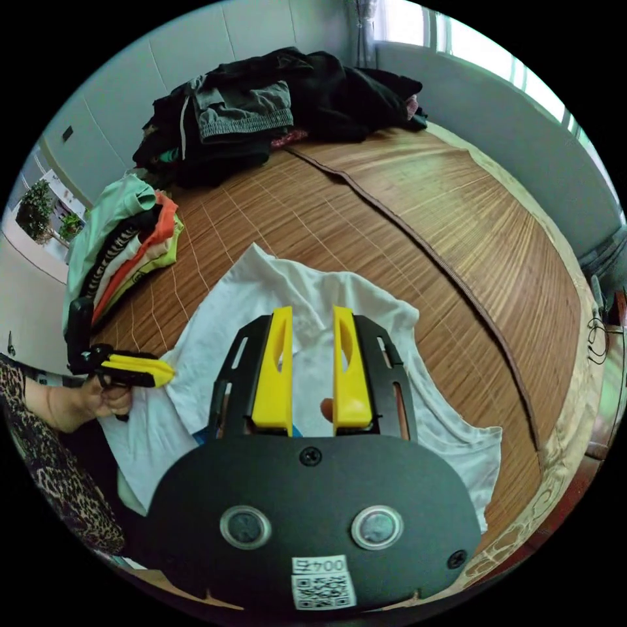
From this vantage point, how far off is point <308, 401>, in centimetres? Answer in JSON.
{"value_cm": 19.9}
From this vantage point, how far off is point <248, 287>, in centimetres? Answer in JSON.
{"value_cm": 23.8}
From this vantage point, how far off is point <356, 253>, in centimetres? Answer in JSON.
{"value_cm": 25.1}
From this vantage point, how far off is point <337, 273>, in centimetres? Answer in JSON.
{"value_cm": 21.8}
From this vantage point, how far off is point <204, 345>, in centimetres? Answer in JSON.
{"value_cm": 20.9}
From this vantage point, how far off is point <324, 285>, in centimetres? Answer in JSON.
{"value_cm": 23.7}
